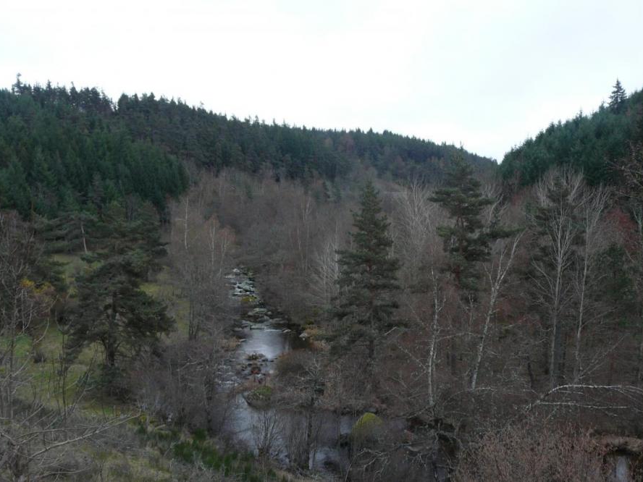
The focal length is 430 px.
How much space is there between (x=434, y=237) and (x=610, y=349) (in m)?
17.4

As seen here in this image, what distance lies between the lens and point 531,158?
4726 centimetres

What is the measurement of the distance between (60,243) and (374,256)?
25.5 metres

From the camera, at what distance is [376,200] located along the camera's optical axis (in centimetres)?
2053

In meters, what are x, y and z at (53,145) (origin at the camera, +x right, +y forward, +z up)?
(-37.82, 59.90, 13.41)

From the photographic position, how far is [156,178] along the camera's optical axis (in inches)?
2424

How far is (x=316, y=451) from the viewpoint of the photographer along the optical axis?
16.0m

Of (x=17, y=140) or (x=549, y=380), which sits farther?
(x=17, y=140)

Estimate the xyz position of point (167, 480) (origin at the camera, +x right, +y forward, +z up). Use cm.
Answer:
(-374, 1040, -581)

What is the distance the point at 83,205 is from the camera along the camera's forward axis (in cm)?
5085

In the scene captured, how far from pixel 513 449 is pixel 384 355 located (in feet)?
38.4

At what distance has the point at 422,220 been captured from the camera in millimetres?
35337

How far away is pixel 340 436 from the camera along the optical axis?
17.5m

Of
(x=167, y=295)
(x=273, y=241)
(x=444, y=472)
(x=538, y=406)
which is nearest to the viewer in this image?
(x=538, y=406)

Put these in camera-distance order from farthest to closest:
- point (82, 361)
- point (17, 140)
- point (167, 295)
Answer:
point (17, 140), point (167, 295), point (82, 361)

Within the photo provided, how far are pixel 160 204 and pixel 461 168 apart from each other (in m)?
49.1

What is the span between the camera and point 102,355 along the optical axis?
21.4 m

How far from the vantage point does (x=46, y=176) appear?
49.8 metres

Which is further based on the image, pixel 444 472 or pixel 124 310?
pixel 124 310

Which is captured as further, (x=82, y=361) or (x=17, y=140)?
(x=17, y=140)

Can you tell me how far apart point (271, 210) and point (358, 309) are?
1681 inches

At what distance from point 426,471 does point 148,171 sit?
58.7m

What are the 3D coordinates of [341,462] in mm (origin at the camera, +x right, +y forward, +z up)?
(731, 16156, -8232)
